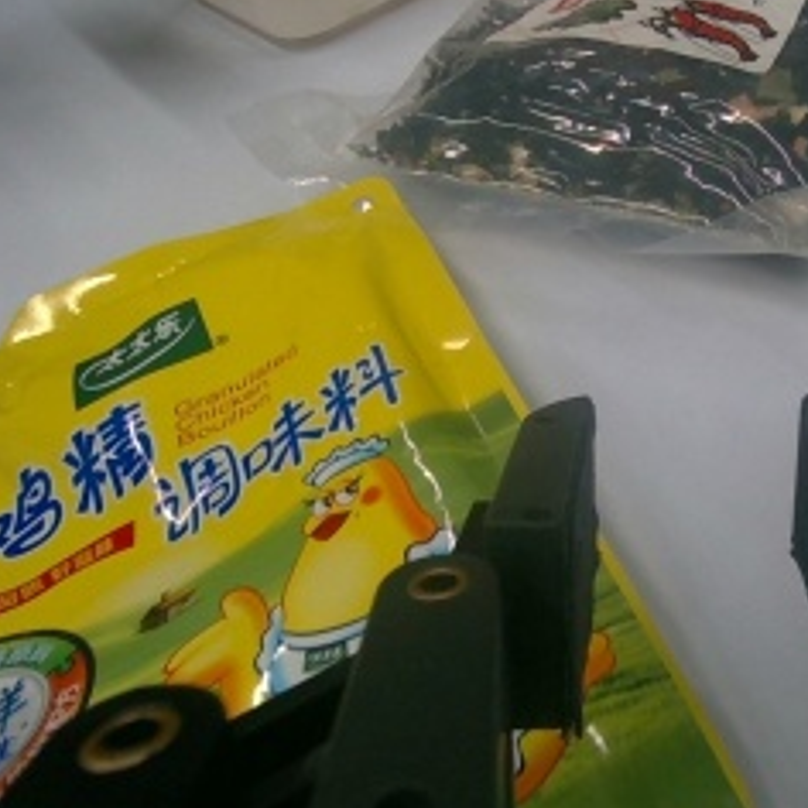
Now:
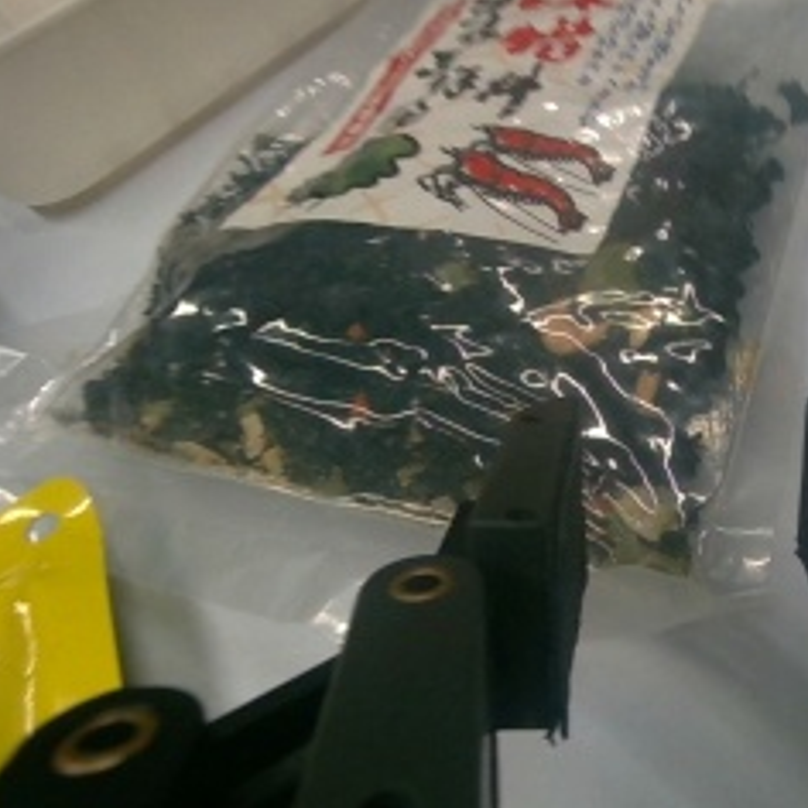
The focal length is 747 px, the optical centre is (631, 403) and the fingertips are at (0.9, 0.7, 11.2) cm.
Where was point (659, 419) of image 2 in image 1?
[807, 164]
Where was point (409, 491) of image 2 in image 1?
[632, 196]
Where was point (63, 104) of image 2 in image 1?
out of view
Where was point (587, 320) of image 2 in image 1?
[760, 105]
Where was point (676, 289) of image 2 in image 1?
out of view
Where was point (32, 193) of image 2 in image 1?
[281, 29]
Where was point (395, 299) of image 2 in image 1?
[627, 85]
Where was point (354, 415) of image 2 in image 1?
[601, 143]
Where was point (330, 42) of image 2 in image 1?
out of view
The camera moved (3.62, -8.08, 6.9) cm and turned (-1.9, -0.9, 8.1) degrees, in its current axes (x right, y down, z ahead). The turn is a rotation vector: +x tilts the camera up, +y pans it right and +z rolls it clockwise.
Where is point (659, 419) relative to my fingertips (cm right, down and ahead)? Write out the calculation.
Match in image 1: (807, 164)
Lens distortion: small
Without the rotation = (807, 164) rotated by (1.9, 0.9, -8.1) degrees = (784, 112)
Disparity in y = 112 - 419 = -307 px
Pixels from centre = 112 - 403 = -291 px
Depth = (focal length · move down - pixels from centre · move ahead) / disparity = (747 · (-8.08) - (-291) · 6.9) / (-307) = (-6035.76 - (-2007.9)) / (-307) = -4027.86 / (-307) = 13.1 cm
Right of the camera = (x - centre x) · depth / focal length = (659 - 631) · 13.1 / 747 = 0.5 cm
Down from the camera = (y - centre y) · depth / focal length = (419 - 403) · 13.1 / 747 = 0.3 cm
From the fingertips = (right, down, depth) - fingertips = (0.5, 0.3, 13.1) - (0.9, 0.7, 11.2) = (-0.4, -0.4, 1.9) cm
Between the fingers? no
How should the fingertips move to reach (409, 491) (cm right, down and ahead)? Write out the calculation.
Match in image 1: (632, 196)
Lens distortion: small
Without the rotation = (632, 196) rotated by (1.9, 0.9, -8.1) degrees = (613, 170)
Disparity in y = 170 - 491 = -321 px
Pixels from centre = 170 - 403 = -233 px
Depth = (focal length · move down - pixels from centre · move ahead) / disparity = (747 · (-8.08) - (-233) · 6.9) / (-321) = (-6035.76 - (-1607.7)) / (-321) = -4428.06 / (-321) = 13.8 cm
Right of the camera = (x - centre x) · depth / focal length = (409 - 631) · 13.8 / 747 = -4.1 cm
Down from the camera = (y - centre y) · depth / focal length = (491 - 403) · 13.8 / 747 = 1.6 cm
From the fingertips = (right, down, depth) - fingertips = (-4.1, 1.6, 13.8) - (0.9, 0.7, 11.2) = (-5.0, 0.9, 2.6) cm
Between the fingers? no
